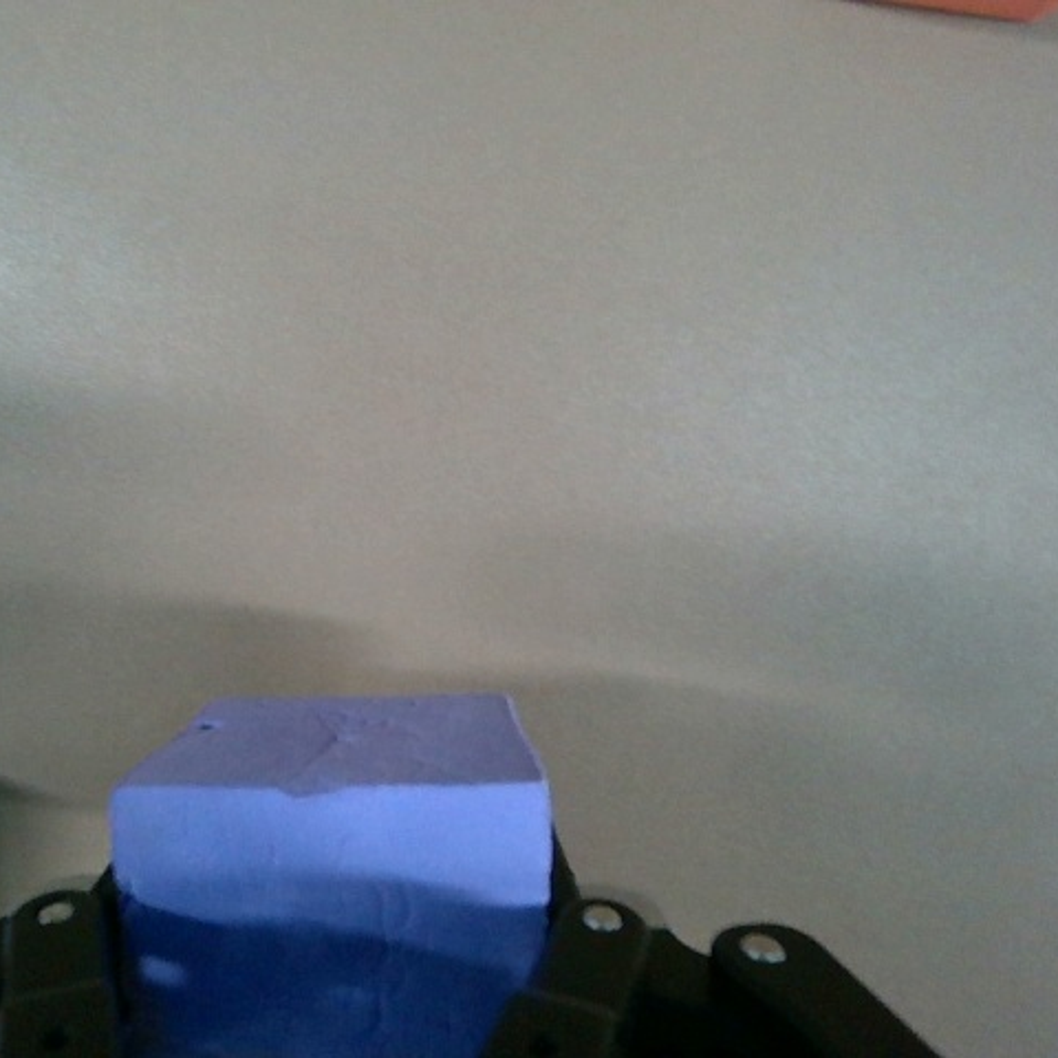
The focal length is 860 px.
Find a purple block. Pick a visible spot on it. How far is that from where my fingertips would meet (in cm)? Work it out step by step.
Where the fingertips would meet: at (352, 861), depth ≈ 16.4 cm
Purple block: at (333, 860), depth ≈ 11.3 cm
Ahead = object depth - fingertip depth = 11.3 - 16.4 = -5.1 cm
Right of the fingertips ≈ 0.1 cm
Down from the fingertips ≈ -2.0 cm
Distance = sqrt(ahead^2 + right^2 + down^2) = sqrt((-5.1)^2 + 0.1^2 + (-2.0)^2) = 5.5 cm
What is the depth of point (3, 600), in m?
0.242
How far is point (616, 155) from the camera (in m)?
0.225
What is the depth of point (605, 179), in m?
0.226
